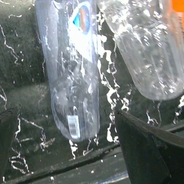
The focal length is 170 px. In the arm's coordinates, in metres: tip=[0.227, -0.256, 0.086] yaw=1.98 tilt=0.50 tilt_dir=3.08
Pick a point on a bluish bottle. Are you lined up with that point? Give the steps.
Bluish bottle: at (73, 77)
Going straight down, the gripper lands at: (59, 99)
Offset right in the image ≈ 0.015 m
Offset up in the image ≈ 0.025 m
Image right, in the arm's axes = (cos(yaw), sin(yaw)) = (cos(1.98), sin(1.98)) = (-0.398, 0.917)
Image up, in the arm's axes = (-sin(yaw), cos(yaw)) = (-0.917, -0.398)
Move = offset right × image right + offset up × image up = 0.015 × (-0.398, 0.917) + 0.025 × (-0.917, -0.398) = (-0.029, 0.004) m
Goal = tip + move = (0.227, -0.256) + (-0.029, 0.004) = (0.198, -0.252) m
Distance to move = √((-0.029)² + 0.004²) = 0.029 m
Lined up (within 0.02 m)? 0.029 ≥ 0.02, so no
